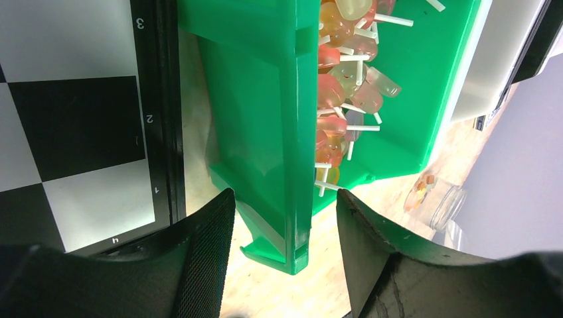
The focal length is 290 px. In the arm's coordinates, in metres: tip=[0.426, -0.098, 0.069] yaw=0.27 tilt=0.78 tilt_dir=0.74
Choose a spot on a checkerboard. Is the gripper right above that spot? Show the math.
Checkerboard: at (77, 190)
Spot straight below the gripper: (249, 170)
Error right in the picture ≈ -0.081 m
Error up in the picture ≈ 0.027 m, ignoring height (the point only appears below the landing spot because of the viewpoint)
Picture right, in the arm's axes = (cos(yaw), sin(yaw)) = (cos(0.27), sin(0.27)) = (0.964, 0.267)
Picture up, in the arm's axes = (-sin(yaw), cos(yaw)) = (-0.267, 0.964)
Move = error right · picture right + error up · picture up = -0.081 · (0.964, 0.267) + 0.027 · (-0.267, 0.964) = (-0.085, 0.004) m
Goal = tip + move = (0.426, -0.098) + (-0.085, 0.004) = (0.341, -0.094) m
Distance to move = √((-0.085)² + 0.004²) = 0.085 m
Lined up (within 0.02 m)? 0.085 ≥ 0.02, so no
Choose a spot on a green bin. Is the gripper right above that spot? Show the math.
Green bin: at (257, 33)
Spot straight below the gripper: (249, 170)
Error right in the picture ≈ -0.024 m, ignoring height (the point only appears right of the landing spot because of the viewpoint)
Error up in the picture ≈ 0.082 m
Picture right, in the arm's axes = (cos(yaw), sin(yaw)) = (cos(0.27), sin(0.27)) = (0.964, 0.267)
Picture up, in the arm's axes = (-sin(yaw), cos(yaw)) = (-0.267, 0.964)
Move = error right · picture right + error up · picture up = -0.024 · (0.964, 0.267) + 0.082 · (-0.267, 0.964) = (-0.045, 0.073) m
Goal = tip + move = (0.426, -0.098) + (-0.045, 0.073) = (0.381, -0.025) m
Distance to move = √((-0.045)² + 0.073²) = 0.086 m
Lined up (within 0.02 m)? 0.086 ≥ 0.02, so no
